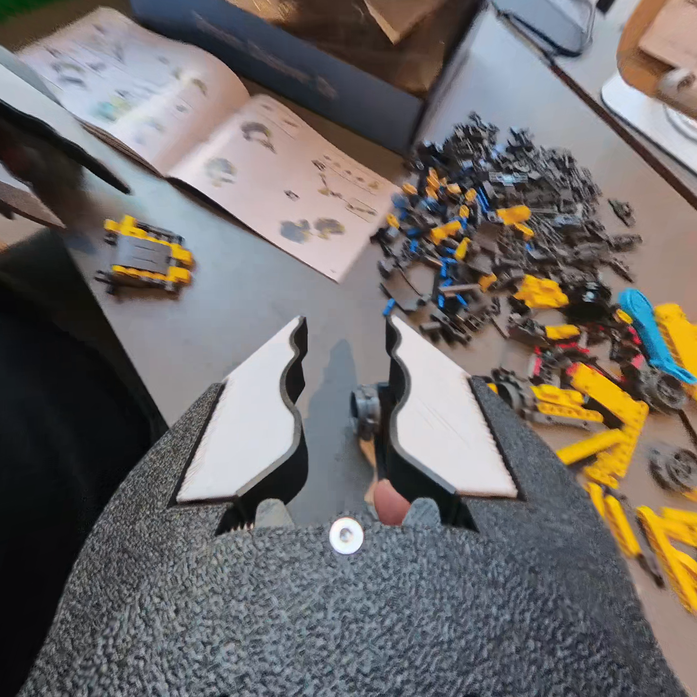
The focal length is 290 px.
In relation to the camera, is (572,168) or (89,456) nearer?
(89,456)

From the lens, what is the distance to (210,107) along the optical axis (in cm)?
27.4

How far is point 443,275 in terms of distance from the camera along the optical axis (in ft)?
0.869

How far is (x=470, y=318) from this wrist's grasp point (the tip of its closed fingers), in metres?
0.149

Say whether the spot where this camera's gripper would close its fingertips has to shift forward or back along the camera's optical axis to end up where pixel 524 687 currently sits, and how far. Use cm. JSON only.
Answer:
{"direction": "back", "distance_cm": 11.6}

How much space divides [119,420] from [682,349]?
0.508 meters

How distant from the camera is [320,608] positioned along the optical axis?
0.141 feet

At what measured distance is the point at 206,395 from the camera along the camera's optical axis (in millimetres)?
88

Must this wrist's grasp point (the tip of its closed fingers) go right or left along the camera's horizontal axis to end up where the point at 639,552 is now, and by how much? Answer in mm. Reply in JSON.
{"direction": "right", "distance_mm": 220}

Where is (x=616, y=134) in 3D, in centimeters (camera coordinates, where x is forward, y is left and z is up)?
(36.3, -33.3, 26.6)

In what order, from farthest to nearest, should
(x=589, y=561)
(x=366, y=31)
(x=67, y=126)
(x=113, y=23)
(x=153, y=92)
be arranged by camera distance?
(x=113, y=23) > (x=153, y=92) > (x=366, y=31) > (x=67, y=126) > (x=589, y=561)

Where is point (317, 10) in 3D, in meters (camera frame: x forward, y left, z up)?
(0.257, 0.027, 0.298)

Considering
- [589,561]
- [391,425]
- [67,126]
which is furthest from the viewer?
[67,126]

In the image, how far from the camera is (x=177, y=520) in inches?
2.26

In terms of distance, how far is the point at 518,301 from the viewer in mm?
265

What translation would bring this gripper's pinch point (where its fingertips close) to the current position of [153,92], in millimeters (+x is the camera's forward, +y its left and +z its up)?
(113, 177, 218)

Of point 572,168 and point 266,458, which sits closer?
point 266,458

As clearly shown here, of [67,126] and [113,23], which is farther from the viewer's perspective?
[113,23]

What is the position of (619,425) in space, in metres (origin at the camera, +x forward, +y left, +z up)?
(0.245, -0.227, -0.065)

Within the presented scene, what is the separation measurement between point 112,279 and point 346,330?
178 millimetres

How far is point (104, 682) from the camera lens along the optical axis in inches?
1.45

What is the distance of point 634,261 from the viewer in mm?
306

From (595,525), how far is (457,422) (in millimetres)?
33

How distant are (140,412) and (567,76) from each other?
653mm

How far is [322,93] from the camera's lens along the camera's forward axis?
11.20 inches

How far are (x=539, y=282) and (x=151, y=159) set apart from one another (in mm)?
365

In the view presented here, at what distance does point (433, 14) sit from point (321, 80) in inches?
4.28
